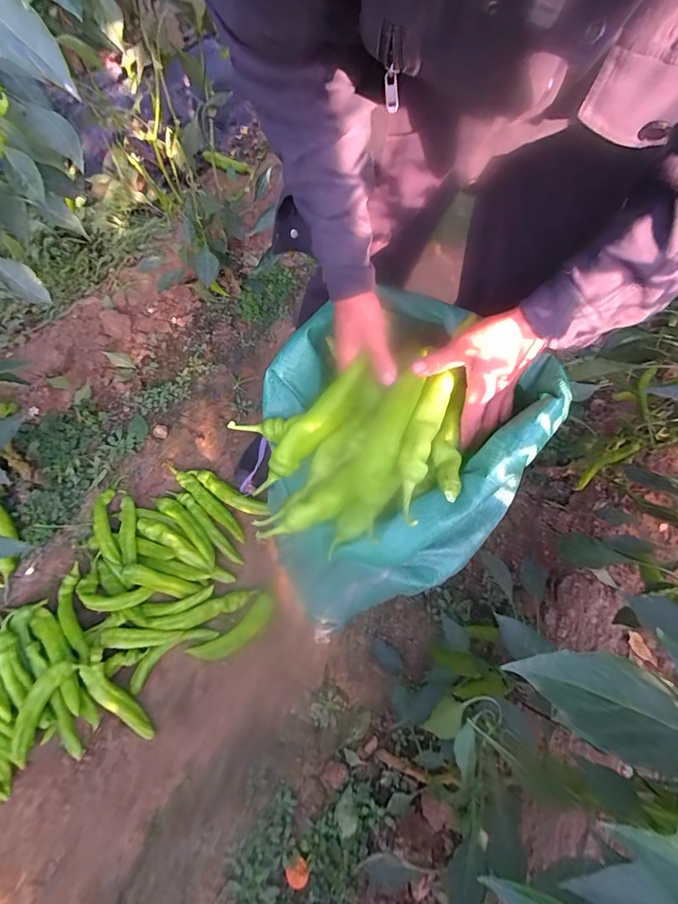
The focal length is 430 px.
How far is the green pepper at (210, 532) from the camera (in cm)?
101.0
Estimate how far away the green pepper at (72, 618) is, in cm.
88.9
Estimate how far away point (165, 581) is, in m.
0.90
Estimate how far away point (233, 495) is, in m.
1.04
